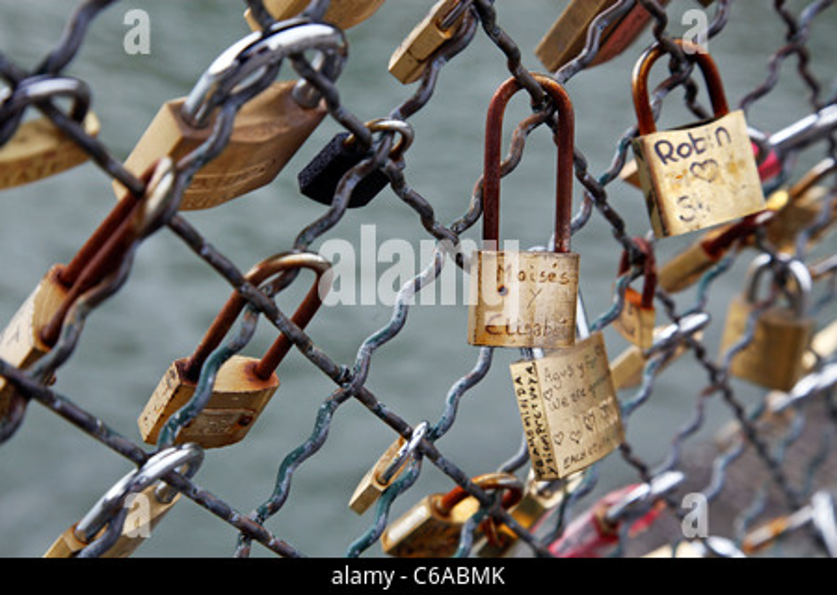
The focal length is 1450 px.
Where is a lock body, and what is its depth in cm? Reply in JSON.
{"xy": [244, 147], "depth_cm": 45.0}
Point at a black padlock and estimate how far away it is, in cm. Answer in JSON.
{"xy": [348, 158], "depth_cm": 49.2}
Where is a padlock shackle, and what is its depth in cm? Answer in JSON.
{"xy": [497, 162], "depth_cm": 50.8}
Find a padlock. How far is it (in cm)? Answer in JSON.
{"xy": [516, 274], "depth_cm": 51.3}
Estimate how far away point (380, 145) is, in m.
0.490
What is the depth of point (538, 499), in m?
0.657
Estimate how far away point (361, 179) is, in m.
0.496
